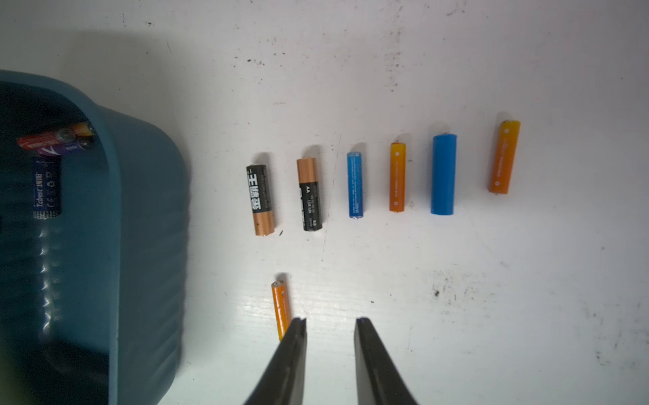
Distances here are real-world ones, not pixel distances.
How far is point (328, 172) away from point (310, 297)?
0.303 ft

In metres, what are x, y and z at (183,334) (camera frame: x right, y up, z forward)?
(-0.123, -0.108, 0.197)

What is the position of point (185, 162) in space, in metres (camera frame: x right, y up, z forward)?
(-0.110, 0.029, 0.180)

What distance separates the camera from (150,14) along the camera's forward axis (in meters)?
0.17

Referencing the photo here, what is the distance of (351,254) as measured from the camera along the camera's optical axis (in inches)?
6.74

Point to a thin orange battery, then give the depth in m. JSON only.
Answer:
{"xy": [280, 308], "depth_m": 0.175}

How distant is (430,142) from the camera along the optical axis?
0.16 meters

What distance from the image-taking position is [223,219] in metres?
0.18

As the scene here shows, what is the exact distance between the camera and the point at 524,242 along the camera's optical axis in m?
0.16

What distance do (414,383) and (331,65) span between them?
23.0 cm

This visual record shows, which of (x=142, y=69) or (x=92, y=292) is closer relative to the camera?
(x=142, y=69)

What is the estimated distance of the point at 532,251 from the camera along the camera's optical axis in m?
0.16

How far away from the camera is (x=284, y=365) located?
0.227ft

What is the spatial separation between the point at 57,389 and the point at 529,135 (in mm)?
416

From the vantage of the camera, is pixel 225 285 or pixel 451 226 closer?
pixel 451 226

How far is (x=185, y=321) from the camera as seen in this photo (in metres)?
0.20

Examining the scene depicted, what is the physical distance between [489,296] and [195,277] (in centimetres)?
22.7

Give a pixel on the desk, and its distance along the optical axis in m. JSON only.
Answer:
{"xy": [457, 316], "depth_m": 0.166}

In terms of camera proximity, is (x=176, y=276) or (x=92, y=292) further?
(x=92, y=292)
